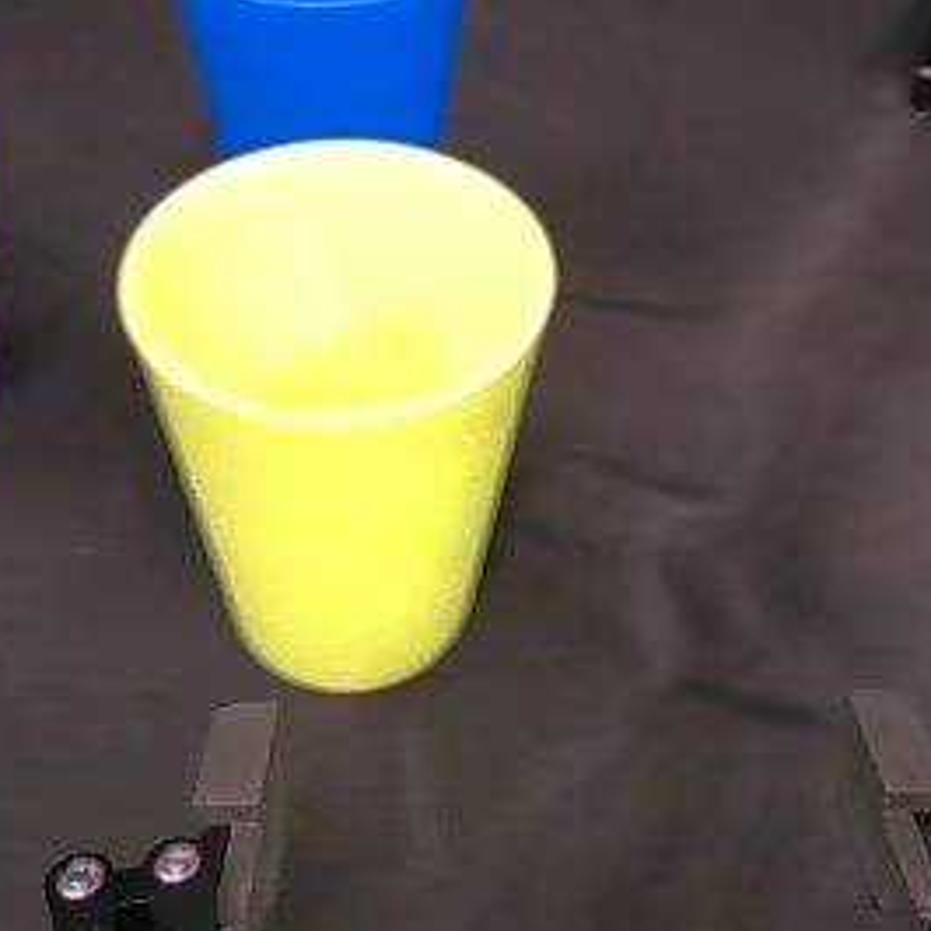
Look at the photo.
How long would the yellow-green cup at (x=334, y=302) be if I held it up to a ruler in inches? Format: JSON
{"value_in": 3.5}

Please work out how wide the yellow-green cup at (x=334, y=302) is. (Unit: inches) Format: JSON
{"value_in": 2.3}

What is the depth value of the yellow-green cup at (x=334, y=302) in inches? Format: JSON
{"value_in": 9.6}

